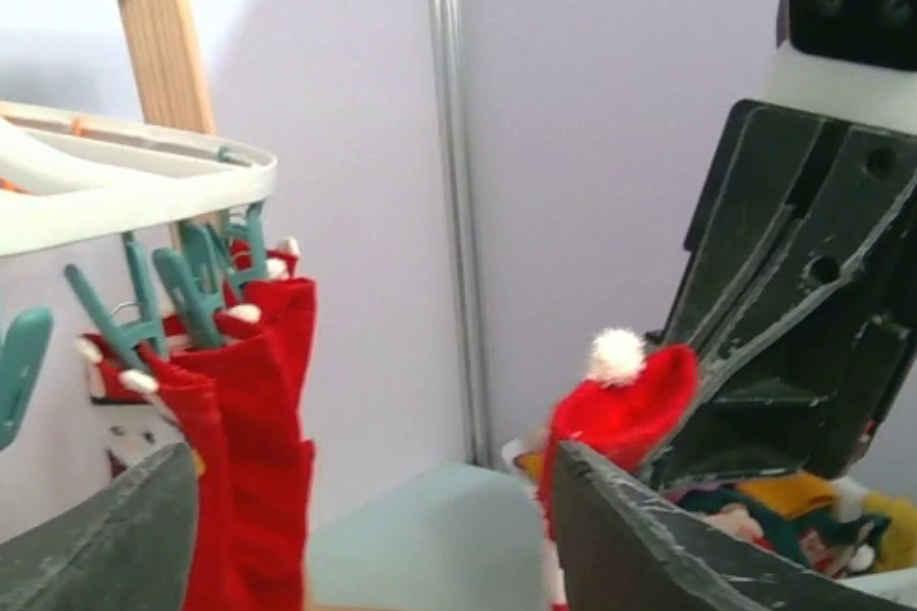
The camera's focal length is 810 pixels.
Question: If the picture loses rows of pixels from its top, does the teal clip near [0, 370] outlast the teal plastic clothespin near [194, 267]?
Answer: yes

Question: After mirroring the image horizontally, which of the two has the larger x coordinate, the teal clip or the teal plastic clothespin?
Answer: the teal clip

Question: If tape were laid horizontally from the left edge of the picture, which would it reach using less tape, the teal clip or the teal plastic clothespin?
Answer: the teal clip

